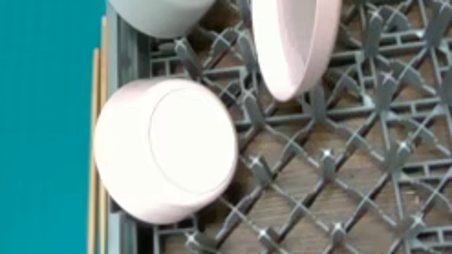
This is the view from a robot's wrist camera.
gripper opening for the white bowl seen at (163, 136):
110 mm
